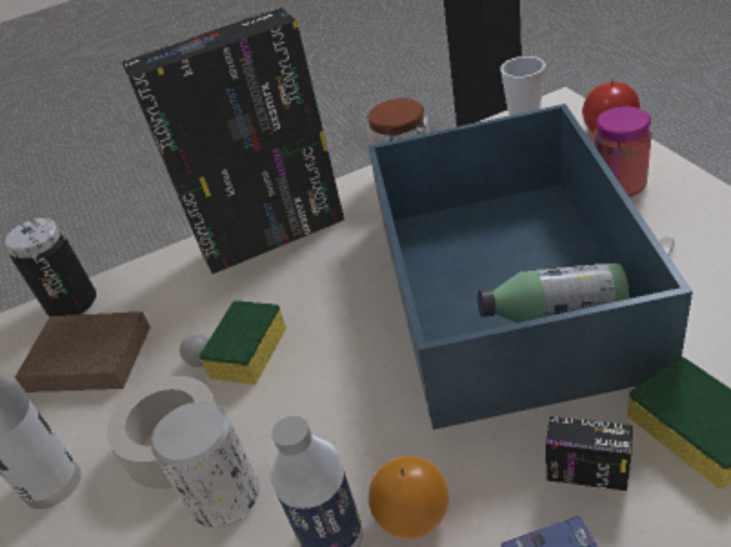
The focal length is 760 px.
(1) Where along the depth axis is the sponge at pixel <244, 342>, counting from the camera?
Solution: 86.9 centimeters
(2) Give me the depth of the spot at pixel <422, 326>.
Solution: 89.1 centimeters
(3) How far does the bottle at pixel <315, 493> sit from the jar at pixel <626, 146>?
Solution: 61.2 centimeters
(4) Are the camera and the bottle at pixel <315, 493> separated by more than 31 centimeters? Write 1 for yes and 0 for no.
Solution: 1
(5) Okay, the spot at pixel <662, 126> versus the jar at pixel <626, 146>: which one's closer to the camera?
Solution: the jar at pixel <626, 146>
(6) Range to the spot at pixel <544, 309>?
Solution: 79.7 centimeters
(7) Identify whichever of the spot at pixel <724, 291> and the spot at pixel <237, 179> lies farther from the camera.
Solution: the spot at pixel <237, 179>
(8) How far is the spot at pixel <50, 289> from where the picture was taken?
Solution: 98.6 centimeters
